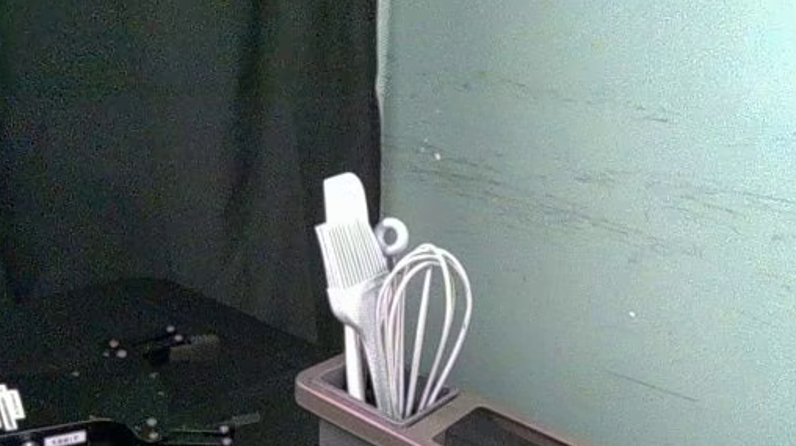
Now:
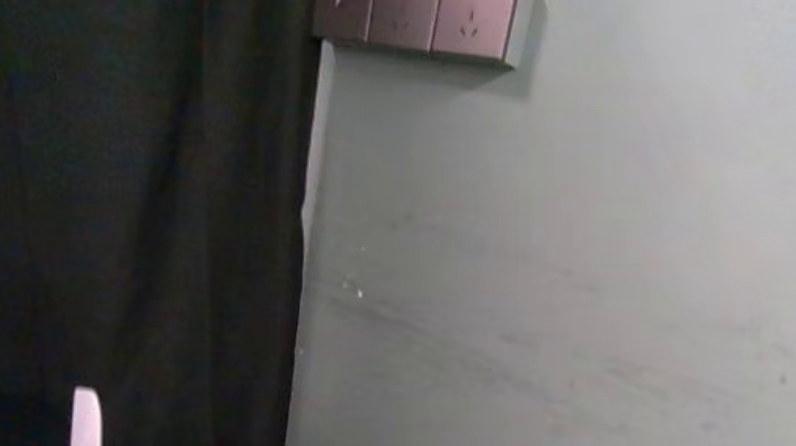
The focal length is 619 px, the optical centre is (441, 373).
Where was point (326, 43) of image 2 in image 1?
out of view
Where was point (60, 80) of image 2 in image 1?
out of view
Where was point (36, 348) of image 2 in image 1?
[161, 230]
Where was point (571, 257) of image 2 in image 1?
[641, 91]
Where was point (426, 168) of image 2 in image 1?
[495, 21]
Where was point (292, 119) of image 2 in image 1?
out of view
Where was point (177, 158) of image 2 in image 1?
[261, 38]
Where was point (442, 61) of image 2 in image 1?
out of view
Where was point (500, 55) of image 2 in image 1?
out of view
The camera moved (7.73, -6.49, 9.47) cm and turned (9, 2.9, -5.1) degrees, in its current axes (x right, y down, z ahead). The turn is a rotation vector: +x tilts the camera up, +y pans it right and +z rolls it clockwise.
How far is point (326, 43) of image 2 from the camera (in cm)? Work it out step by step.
Same point in image 1: out of view, so can't triangulate
Depth ~ 75.0 cm
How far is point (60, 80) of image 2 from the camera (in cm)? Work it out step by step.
Same point in image 1: out of view, so can't triangulate
Depth ~ 62.0 cm
